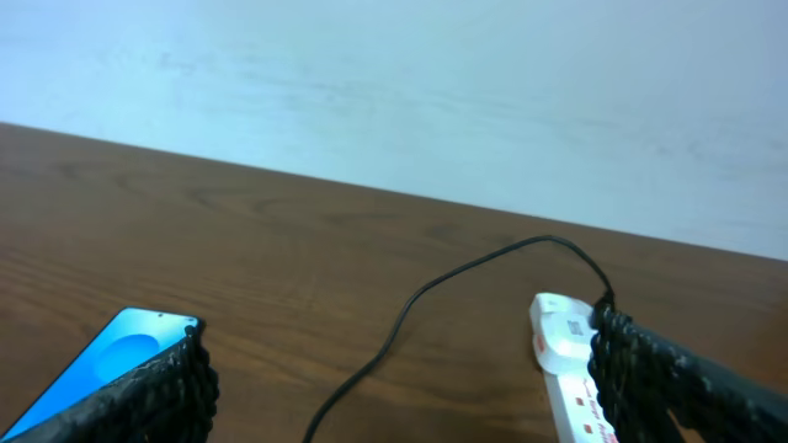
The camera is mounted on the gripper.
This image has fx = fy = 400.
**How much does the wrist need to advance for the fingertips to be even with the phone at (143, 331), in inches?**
7.6 in

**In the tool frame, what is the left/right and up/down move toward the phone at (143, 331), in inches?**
left by 8.3 in, down by 6.1 in

